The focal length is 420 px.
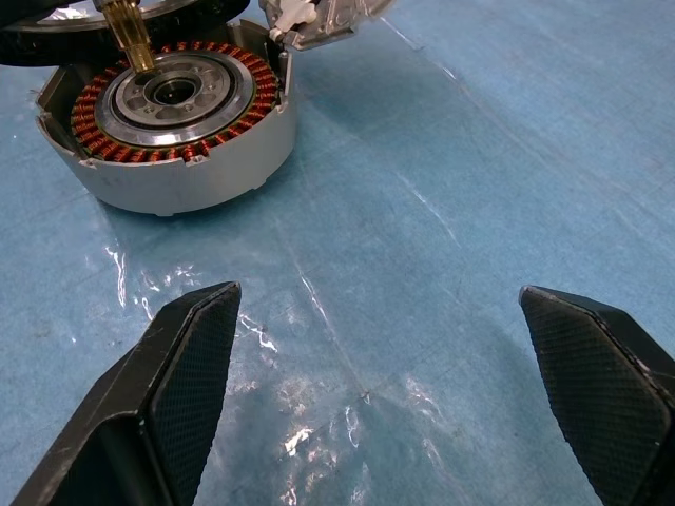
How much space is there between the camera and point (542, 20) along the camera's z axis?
0.783ft

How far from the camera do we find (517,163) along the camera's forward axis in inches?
6.88

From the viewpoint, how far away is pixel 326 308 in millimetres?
139

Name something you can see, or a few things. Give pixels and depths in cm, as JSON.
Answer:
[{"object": "motor housing", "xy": [180, 170], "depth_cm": 13.3}]

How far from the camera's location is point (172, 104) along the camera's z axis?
6.48 inches

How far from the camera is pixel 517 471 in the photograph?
11.2cm

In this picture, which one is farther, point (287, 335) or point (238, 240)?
point (238, 240)

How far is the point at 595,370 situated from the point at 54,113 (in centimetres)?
18.4

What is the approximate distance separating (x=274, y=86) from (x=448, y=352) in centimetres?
11.7

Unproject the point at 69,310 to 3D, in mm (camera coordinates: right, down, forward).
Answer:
(-88, 18, 140)

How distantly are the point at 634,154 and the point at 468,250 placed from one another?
0.302 feet

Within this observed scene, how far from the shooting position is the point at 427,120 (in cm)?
19.1

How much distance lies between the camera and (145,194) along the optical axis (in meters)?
0.14

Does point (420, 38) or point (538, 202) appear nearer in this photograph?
point (538, 202)

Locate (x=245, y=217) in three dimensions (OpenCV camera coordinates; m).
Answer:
(-0.033, -0.015, 0.160)

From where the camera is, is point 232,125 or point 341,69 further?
point 341,69

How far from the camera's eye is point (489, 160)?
176 mm
